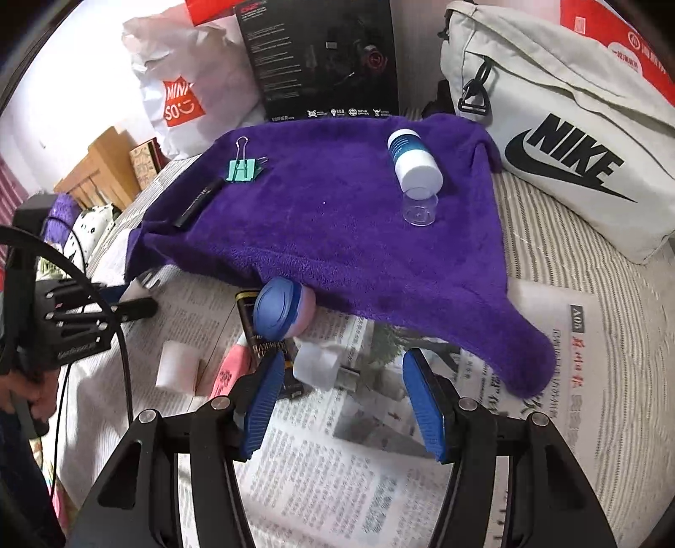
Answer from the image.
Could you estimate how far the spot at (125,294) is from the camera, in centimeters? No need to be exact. Looks like 18 cm.
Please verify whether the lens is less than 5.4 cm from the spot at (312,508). no
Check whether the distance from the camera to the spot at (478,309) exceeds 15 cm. no
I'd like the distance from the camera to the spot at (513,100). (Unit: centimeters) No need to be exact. That's 15 cm.
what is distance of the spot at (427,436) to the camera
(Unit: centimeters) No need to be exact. 7 cm or so.
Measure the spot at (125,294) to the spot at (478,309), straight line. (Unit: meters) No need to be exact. The distance is about 0.28 m.
